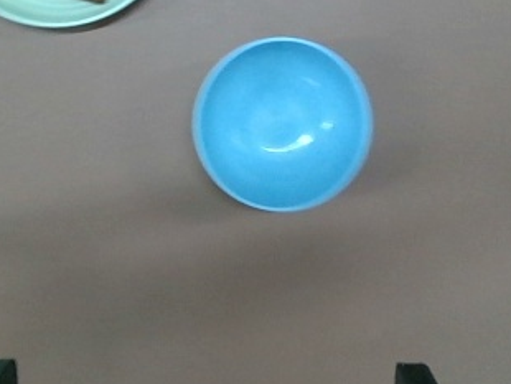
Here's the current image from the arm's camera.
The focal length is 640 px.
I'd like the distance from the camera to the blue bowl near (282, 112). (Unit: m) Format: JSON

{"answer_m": 0.530}

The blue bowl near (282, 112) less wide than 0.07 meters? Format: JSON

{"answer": false}

